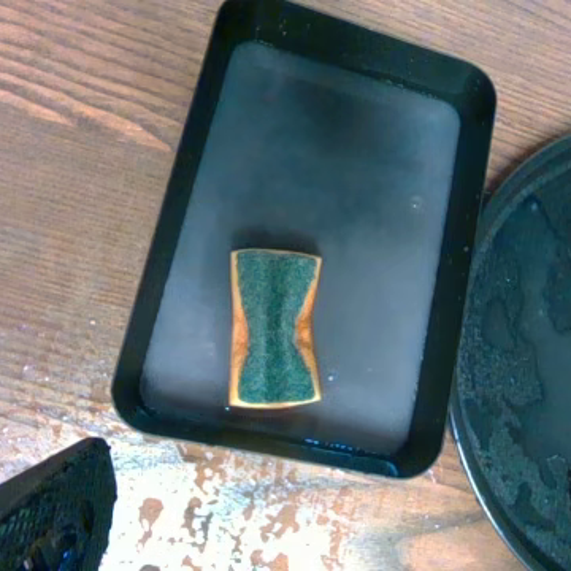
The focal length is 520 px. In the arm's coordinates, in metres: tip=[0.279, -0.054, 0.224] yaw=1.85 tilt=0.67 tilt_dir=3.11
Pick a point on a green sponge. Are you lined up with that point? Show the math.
Green sponge: at (273, 325)
Going straight down, the gripper lands at: (252, 405)
Gap right in the picture: about 0.009 m
Gap up in the picture: about 0.046 m
Picture right, in the arm's axes = (cos(yaw), sin(yaw)) = (cos(1.85), sin(1.85)) = (-0.276, 0.961)
Picture up, in the arm's axes = (-sin(yaw), cos(yaw)) = (-0.961, -0.276)
Move = gap right * picture right + gap up * picture up = 0.009 * (-0.276, 0.961) + 0.046 * (-0.961, -0.276) = (-0.047, -0.004) m
Target = tip + move = (0.279, -0.054) + (-0.047, -0.004) = (0.232, -0.058) m
Distance to move = sqrt((-0.047)^2 + (-0.004)^2) = 0.047 m
Lined up (within 0.02 m)? 0.047 >= 0.02, so no
